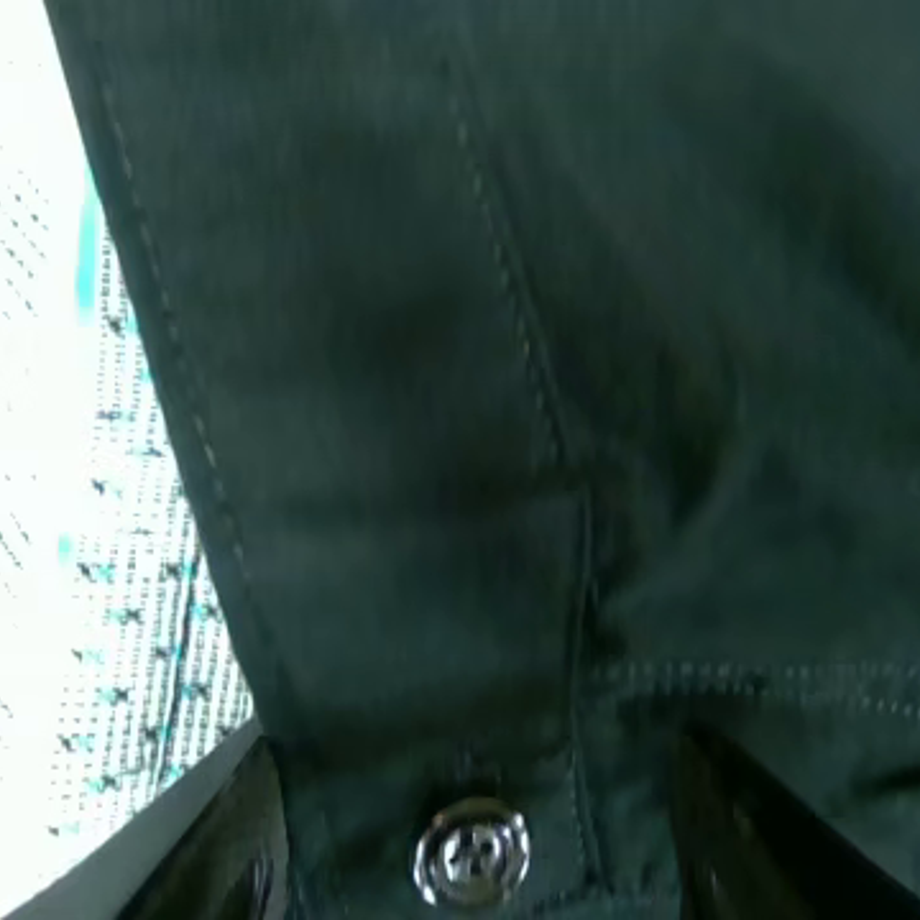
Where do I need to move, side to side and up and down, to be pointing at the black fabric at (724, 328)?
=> right by 0.032 meters, up by 0.039 meters
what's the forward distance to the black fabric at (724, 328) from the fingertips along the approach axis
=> approx. 0.037 meters
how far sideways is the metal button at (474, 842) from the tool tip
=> left by 0.001 meters
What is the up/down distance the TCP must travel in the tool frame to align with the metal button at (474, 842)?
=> down by 0.020 meters
